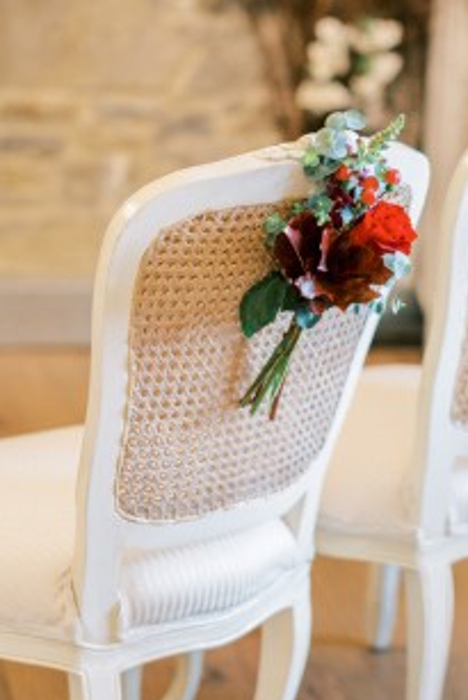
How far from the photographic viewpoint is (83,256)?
16.5 feet

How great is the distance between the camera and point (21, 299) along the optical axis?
4948mm

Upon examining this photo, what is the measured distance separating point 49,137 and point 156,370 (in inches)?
109

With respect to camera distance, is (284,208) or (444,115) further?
(444,115)

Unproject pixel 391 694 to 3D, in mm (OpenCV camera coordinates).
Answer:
(272, 594, 3219)

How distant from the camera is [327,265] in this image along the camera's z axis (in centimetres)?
223

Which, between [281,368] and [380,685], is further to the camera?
[380,685]

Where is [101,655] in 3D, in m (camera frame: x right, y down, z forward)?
(-0.17, 0.39, 2.38)

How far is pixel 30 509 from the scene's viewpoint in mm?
2528

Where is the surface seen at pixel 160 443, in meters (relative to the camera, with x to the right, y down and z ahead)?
(-0.09, 0.11, 2.30)

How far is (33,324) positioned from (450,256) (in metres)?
2.56

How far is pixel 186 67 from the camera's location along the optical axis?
4.92 m

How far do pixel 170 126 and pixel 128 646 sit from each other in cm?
274

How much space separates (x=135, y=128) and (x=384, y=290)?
2.68 m

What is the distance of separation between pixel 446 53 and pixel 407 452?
2.21 metres

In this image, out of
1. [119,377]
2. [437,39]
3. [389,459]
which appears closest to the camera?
[119,377]

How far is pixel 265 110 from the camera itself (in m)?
4.99

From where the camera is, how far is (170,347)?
2231 mm

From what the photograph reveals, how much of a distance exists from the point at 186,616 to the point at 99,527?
0.71 feet

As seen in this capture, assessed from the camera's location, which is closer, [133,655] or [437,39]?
[133,655]

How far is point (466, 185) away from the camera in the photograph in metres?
2.49

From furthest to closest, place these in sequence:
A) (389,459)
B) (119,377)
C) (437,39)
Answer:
(437,39), (389,459), (119,377)

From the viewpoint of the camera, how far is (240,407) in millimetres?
2353
